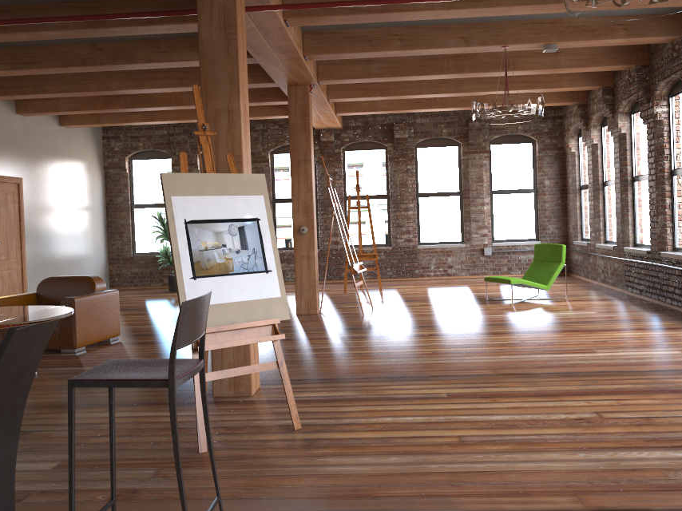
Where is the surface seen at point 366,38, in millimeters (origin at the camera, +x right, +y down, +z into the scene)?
(282, -2433, 7854)

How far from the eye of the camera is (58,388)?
5690 mm

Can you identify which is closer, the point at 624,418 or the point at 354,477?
the point at 354,477

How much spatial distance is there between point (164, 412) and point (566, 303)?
6.48m

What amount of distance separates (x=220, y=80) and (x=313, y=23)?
6.39 feet

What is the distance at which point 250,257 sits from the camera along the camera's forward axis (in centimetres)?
436

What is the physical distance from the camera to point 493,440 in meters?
3.93

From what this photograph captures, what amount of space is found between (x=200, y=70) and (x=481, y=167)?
384 inches

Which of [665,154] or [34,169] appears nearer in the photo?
[665,154]

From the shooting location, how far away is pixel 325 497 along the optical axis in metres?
3.22

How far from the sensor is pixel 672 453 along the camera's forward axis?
359cm

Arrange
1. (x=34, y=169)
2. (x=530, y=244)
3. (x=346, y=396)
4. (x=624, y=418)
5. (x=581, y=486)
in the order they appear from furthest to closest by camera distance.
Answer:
(x=530, y=244) → (x=34, y=169) → (x=346, y=396) → (x=624, y=418) → (x=581, y=486)

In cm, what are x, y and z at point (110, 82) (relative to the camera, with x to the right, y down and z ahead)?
(-312, -235, 958)

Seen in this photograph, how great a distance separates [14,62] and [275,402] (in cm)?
562

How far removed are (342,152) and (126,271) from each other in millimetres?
5066

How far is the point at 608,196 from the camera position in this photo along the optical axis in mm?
11724

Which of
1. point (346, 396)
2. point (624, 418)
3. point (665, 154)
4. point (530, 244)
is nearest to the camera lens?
point (624, 418)

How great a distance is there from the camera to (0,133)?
10771 mm

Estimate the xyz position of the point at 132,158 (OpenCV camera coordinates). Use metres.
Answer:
(-4.33, -2.01, 14.69)

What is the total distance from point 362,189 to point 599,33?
7.26 metres

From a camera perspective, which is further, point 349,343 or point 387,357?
point 349,343

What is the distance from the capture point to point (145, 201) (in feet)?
48.4

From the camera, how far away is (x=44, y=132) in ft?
39.8
